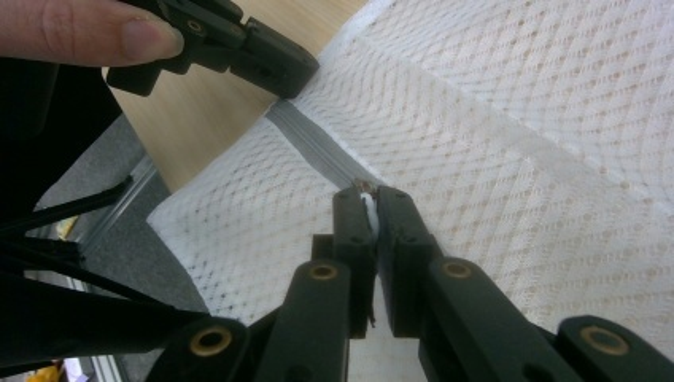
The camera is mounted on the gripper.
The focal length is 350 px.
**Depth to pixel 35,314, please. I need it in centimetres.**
24.1 centimetres

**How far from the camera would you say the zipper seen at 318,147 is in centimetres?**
17.3 centimetres

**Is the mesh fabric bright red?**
No, it's white.

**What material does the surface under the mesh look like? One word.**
Wood

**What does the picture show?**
A black gripper pinches a white mesh item by its grey zipper on a light wooden surface, with a hand holding another black gripper-like piece at the upper left.

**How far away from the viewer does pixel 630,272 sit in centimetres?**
11.4 centimetres

